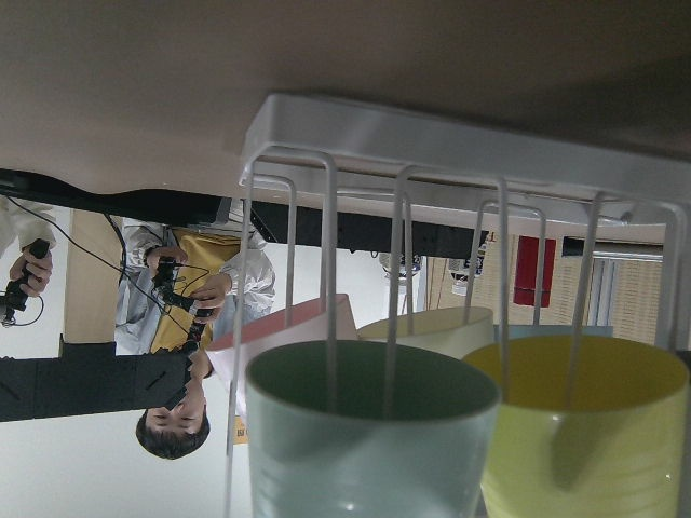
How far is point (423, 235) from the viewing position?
0.738 m

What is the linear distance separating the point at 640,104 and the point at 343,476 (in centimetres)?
11.4

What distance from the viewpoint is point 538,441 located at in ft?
0.490

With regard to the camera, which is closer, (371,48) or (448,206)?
(371,48)

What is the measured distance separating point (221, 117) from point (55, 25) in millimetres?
72

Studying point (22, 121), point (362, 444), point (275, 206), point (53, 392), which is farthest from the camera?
point (53, 392)

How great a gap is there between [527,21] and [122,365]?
1.131m

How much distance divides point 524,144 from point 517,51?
0.067m

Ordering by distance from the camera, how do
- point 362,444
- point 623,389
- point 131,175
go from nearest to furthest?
point 362,444
point 623,389
point 131,175

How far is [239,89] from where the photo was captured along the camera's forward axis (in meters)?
0.139

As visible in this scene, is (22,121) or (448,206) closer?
(22,121)

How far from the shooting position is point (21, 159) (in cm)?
35.6

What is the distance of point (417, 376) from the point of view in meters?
0.176

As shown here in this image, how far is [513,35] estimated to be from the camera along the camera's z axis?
0.294 feet

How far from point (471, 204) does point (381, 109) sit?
167mm

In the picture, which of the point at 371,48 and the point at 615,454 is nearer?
the point at 371,48

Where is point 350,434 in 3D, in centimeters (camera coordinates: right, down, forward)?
(0.1, 4.0, 11.6)

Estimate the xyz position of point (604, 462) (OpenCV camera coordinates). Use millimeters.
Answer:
(74, 58, 144)

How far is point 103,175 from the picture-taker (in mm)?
390

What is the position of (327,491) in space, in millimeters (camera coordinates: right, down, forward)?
(-4, 55, 120)

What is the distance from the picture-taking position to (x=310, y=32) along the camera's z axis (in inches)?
3.80

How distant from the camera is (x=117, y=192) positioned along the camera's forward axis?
0.484m

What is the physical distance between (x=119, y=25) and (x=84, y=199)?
0.457 meters
